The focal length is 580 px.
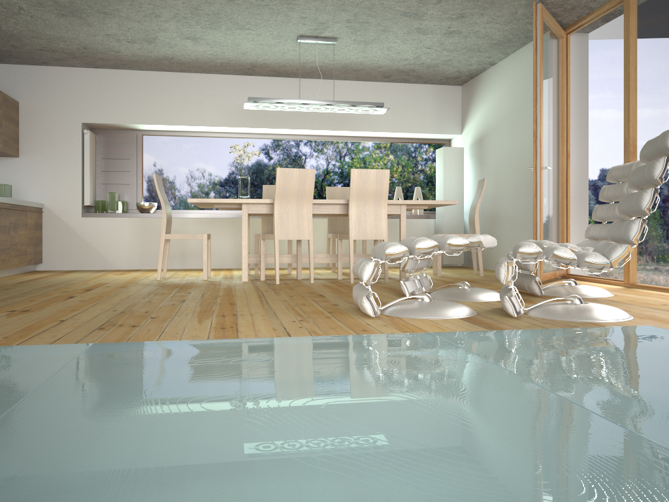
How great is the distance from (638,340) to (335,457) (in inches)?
69.7

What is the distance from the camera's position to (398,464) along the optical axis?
1115 mm

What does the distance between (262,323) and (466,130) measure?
5604 millimetres

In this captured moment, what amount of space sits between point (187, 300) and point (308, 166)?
4.36 metres

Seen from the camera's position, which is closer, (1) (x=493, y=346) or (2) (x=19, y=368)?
(2) (x=19, y=368)

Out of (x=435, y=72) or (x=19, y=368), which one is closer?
(x=19, y=368)

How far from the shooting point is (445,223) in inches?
291

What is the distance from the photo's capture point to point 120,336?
98.7 inches

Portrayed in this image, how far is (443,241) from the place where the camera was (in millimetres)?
3094

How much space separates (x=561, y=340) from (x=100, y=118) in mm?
6275

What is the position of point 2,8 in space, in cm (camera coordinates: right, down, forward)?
(-295, -201, 516)

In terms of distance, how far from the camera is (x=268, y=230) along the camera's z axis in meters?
6.74

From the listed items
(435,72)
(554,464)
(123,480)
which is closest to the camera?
(123,480)

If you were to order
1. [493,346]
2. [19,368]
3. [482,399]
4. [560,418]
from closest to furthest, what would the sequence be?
[560,418], [482,399], [19,368], [493,346]

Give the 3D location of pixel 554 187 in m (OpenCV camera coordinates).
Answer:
(2.04, -0.43, 5.38)

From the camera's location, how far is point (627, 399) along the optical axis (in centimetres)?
155

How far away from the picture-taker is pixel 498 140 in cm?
681

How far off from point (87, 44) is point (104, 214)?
2.01m

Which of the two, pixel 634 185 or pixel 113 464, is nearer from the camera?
pixel 113 464

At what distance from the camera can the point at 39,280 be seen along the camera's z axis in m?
5.44

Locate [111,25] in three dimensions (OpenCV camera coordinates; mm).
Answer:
(-2156, -2007, 5596)

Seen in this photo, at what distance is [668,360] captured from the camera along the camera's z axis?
79.8 inches

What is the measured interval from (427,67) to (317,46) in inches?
60.4
